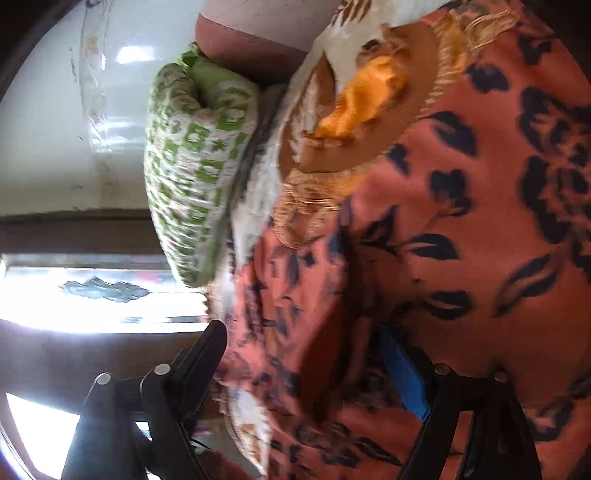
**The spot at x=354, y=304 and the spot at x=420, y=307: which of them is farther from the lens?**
The spot at x=354, y=304.

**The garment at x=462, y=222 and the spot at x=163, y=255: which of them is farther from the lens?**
The spot at x=163, y=255.

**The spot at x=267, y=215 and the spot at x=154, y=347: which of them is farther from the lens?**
The spot at x=154, y=347.

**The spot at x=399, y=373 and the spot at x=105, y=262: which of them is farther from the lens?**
The spot at x=105, y=262.

